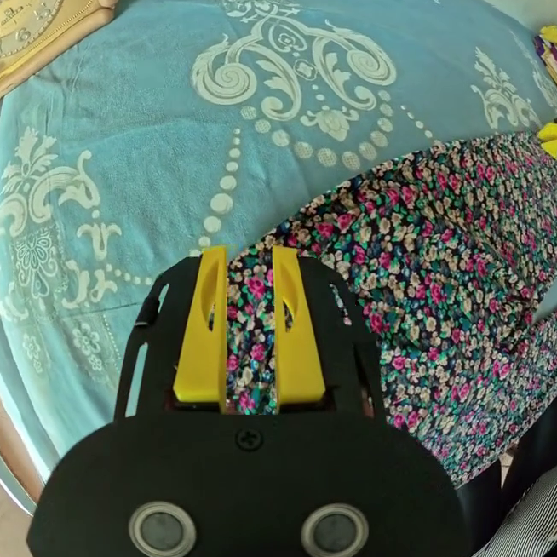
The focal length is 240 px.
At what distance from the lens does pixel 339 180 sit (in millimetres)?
351

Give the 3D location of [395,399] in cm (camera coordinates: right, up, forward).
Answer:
(20.0, -20.3, 35.5)

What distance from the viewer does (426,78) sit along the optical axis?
34.7 centimetres

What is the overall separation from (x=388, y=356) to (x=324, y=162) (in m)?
0.32

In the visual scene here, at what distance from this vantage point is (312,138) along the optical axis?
34.5 cm

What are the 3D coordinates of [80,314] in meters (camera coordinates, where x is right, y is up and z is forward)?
(-0.321, -0.067, 0.306)

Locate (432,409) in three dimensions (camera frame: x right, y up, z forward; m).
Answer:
(0.273, -0.230, 0.342)

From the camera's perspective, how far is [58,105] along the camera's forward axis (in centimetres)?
27.8

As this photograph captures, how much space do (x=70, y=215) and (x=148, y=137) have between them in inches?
7.68

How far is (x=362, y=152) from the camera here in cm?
35.1

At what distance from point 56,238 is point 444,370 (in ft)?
2.32

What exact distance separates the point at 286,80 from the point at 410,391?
22.73 inches

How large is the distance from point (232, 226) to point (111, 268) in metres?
0.20

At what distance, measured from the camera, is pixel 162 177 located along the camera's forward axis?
12.91 inches

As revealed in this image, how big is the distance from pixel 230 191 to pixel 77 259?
0.28m

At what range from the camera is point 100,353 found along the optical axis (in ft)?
1.02

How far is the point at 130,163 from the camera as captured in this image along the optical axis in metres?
0.32

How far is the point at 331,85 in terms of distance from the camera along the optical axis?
0.34 metres
